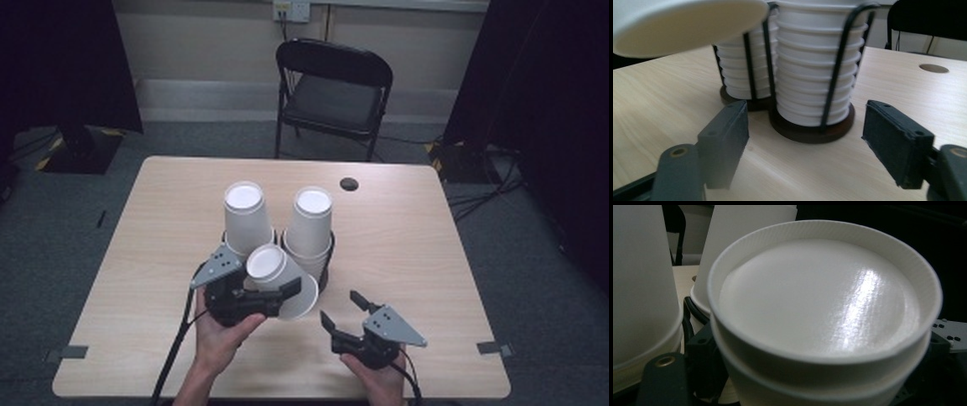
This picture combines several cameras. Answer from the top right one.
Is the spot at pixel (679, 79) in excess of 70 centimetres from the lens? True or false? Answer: false
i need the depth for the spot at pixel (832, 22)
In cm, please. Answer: 14.4 centimetres
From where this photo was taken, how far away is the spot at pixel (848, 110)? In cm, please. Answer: 22.6 centimetres
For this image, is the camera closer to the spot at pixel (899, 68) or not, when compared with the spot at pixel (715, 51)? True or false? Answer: false
